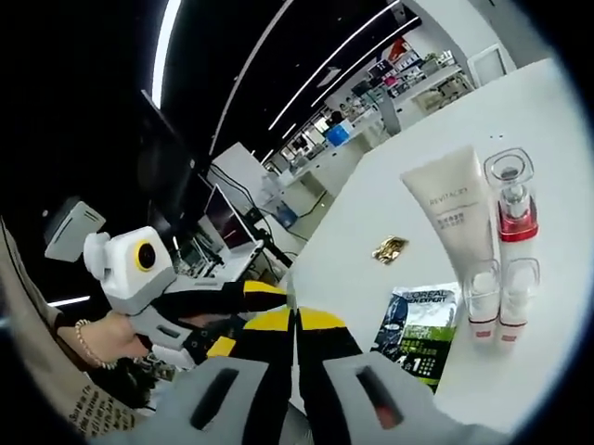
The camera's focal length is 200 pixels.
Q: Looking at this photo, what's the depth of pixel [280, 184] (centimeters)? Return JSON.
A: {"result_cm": 383.2}
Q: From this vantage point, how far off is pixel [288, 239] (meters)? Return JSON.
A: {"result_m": 2.294}
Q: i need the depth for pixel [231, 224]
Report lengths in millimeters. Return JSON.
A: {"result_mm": 689}
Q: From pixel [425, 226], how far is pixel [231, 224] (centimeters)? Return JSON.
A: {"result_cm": 61.0}
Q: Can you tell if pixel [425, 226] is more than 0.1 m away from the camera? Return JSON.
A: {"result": true}
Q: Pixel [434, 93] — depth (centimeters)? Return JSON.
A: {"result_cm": 236.3}
